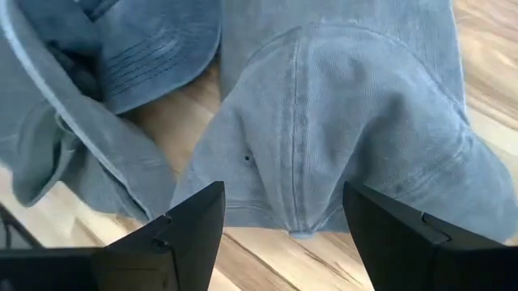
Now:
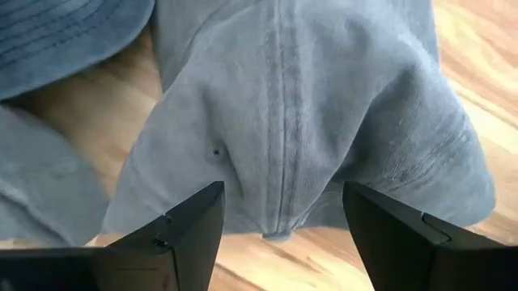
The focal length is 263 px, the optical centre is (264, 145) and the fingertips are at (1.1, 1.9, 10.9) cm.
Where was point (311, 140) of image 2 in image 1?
[314, 152]
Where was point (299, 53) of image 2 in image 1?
[309, 85]
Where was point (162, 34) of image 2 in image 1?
[223, 66]
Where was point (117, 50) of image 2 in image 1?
[190, 79]
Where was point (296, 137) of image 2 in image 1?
[302, 149]
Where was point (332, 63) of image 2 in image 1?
[334, 92]
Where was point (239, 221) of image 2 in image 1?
[269, 216]
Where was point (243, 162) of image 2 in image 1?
[264, 166]
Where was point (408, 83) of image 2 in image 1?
[398, 110]
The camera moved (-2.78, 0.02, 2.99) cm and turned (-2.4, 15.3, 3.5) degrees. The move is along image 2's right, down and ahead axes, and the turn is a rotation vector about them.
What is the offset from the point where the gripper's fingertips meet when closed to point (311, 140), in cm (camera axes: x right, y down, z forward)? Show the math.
Match in image 1: (314, 152)
Lens distortion: small
With the camera's turn undone = (314, 152) rotated by (2.4, -15.3, -3.5) degrees = (243, 140)
Shift in x = 243 - 311 = -68 px
Pixels from centre = 243 - 264 = -21 px
Depth = (focal length · move right - pixels from centre · move ahead) / shift = (263 · (-2.78) - (-21) · 2.99) / (-68) = (-731.14 - (-62.79)) / (-68) = -668.35 / (-68) = 9.8 cm
Right of the camera = (x - centre x) · depth / focal length = (311 - 264) · 9.8 / 263 = 1.8 cm
Down from the camera = (y - centre y) · depth / focal length = (140 - 145) · 9.8 / 263 = -0.2 cm
From the fingertips = (right, down, depth) - fingertips = (1.8, -0.2, 9.8) - (1.1, 1.9, 10.9) = (0.7, -2.1, -1.1) cm
If I closed now, would that point be between the fingertips? no
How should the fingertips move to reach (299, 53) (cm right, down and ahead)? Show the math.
Match in image 1: (309, 85)
Lens distortion: small
With the camera's turn undone = (309, 85) rotated by (2.4, -15.3, -3.5) degrees = (234, 73)
Shift in x = 234 - 299 = -65 px
Pixels from centre = 234 - 264 = -30 px
Depth = (focal length · move right - pixels from centre · move ahead) / shift = (263 · (-2.78) - (-30) · 2.99) / (-65) = (-731.14 - (-89.7)) / (-65) = -641.44 / (-65) = 9.9 cm
Right of the camera = (x - centre x) · depth / focal length = (299 - 264) · 9.9 / 263 = 1.3 cm
Down from the camera = (y - centre y) · depth / focal length = (53 - 145) · 9.9 / 263 = -3.5 cm
From the fingertips = (right, down, depth) - fingertips = (1.3, -3.5, 9.9) - (1.1, 1.9, 10.9) = (0.2, -5.4, -1.0) cm
If I closed now, would that point be between the fingertips? no
